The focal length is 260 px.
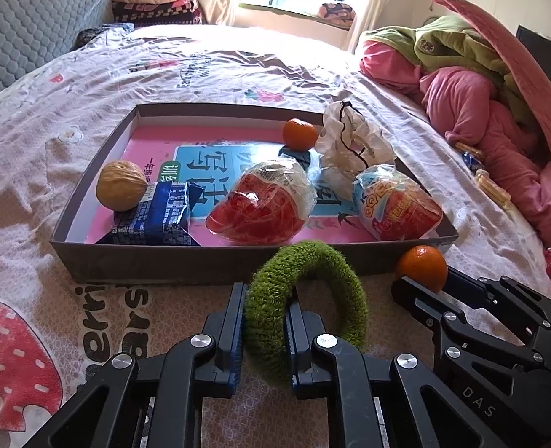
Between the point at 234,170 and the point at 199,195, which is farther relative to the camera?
the point at 234,170

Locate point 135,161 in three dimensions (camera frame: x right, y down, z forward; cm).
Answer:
(-13.9, -6.3, 22.8)

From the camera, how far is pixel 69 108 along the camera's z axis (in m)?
0.267

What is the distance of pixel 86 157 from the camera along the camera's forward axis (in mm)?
215

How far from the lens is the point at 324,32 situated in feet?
7.607

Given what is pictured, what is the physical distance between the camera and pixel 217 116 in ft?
0.982

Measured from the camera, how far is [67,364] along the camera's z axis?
9.1cm

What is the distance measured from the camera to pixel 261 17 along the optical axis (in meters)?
2.083

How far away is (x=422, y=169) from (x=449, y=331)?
0.962 ft

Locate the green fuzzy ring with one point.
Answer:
(313, 301)

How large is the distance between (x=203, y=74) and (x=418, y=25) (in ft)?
11.695

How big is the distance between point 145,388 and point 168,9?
1.979 metres

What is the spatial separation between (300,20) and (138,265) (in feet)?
9.977

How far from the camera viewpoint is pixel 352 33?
2.266m

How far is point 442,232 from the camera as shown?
0.669 feet

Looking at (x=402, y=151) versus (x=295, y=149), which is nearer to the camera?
(x=295, y=149)

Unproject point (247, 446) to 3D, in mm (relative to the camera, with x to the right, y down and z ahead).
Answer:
(-13, 112, 95)

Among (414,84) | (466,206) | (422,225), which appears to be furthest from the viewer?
(414,84)
